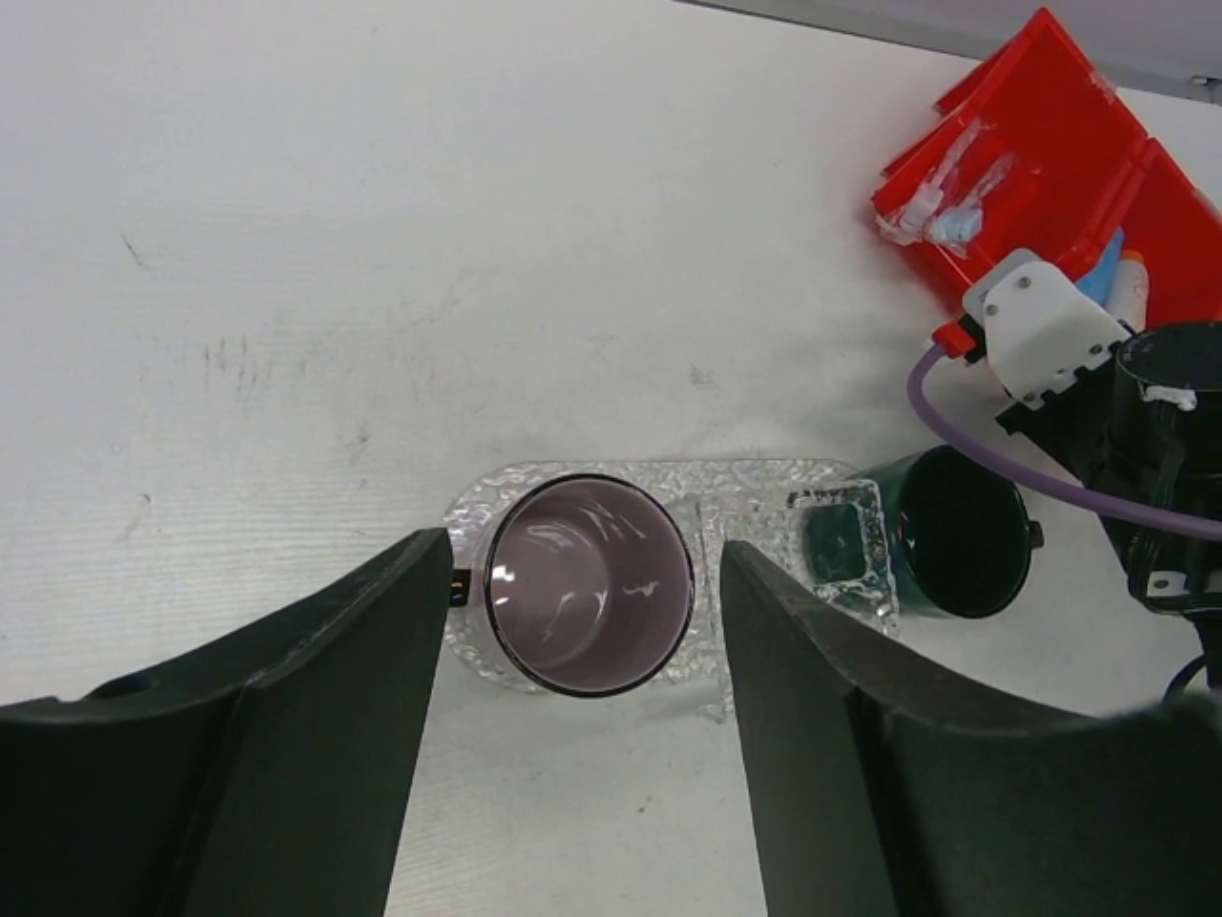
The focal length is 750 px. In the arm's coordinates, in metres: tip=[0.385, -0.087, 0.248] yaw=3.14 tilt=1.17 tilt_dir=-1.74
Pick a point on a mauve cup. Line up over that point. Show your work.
Mauve cup: pixel (587, 568)
Going straight down, the gripper lands at: (421, 612)
Offset right in the image ≈ 0.079 m
Offset up in the image ≈ 0.024 m
Image right, in the arm's axes = (cos(yaw), sin(yaw)) = (cos(3.14), sin(3.14)) = (-1.000, 0.002)
Image up, in the arm's axes = (-sin(yaw), cos(yaw)) = (-0.002, -1.000)
Move = offset right × image right + offset up × image up = 0.079 × (-1.000, 0.002) + 0.024 × (-0.002, -1.000) = (-0.079, -0.024) m
Target = tip + move = (0.385, -0.087) + (-0.079, -0.024) = (0.306, -0.111) m
Length of the move = √((-0.079)² + (-0.024)²) = 0.083 m
Lined up before moving (within 0.02 m)? 0.083 ≥ 0.02, so no
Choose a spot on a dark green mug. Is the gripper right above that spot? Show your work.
Dark green mug: pixel (961, 530)
Going straight down, the gripper lands at: (421, 612)
Offset right in the image ≈ 0.290 m
Offset up in the image ≈ 0.052 m
Image right, in the arm's axes = (cos(yaw), sin(yaw)) = (cos(3.14), sin(3.14)) = (-1.000, 0.002)
Image up, in the arm's axes = (-sin(yaw), cos(yaw)) = (-0.002, -1.000)
Move = offset right × image right + offset up × image up = 0.290 × (-1.000, 0.002) + 0.052 × (-0.002, -1.000) = (-0.290, -0.051) m
Target = tip + move = (0.385, -0.087) + (-0.290, -0.051) = (0.095, -0.138) m
Length of the move = √((-0.290)² + (-0.051)²) = 0.294 m
Lined up (within 0.02 m)? 0.294 ≥ 0.02, so no
